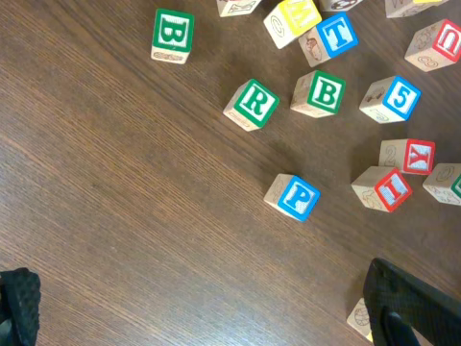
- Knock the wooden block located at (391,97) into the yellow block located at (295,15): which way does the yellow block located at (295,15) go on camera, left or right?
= left
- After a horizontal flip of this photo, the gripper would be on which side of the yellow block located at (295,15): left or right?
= right
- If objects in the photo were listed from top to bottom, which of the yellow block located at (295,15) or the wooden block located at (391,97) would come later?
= the wooden block
